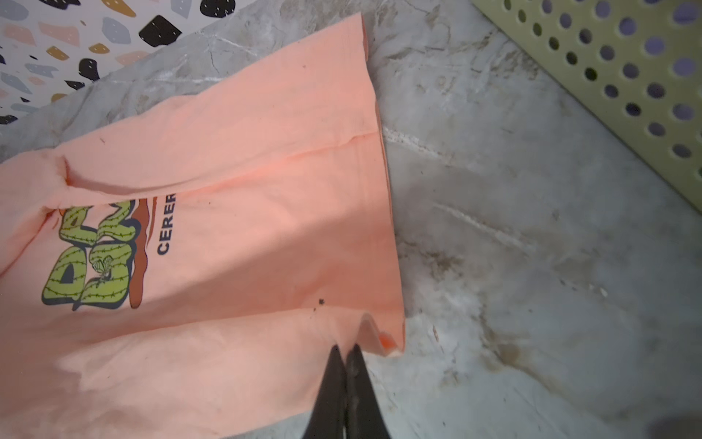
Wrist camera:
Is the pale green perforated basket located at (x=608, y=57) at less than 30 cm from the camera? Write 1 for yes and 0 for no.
1
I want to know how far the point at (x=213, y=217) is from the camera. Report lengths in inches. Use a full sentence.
The distance from the camera to the point at (x=213, y=217) is 9.8 in.
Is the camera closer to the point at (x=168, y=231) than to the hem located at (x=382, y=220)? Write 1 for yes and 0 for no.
0
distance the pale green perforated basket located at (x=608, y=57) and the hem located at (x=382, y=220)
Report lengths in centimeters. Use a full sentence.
The 3D distance between the pale green perforated basket located at (x=608, y=57) and the hem located at (x=382, y=220) comes to 15.4 cm.
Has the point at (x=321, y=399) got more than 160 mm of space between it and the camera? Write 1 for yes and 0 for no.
0
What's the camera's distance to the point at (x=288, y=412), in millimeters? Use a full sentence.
The point at (x=288, y=412) appears at a camera distance of 165 mm.
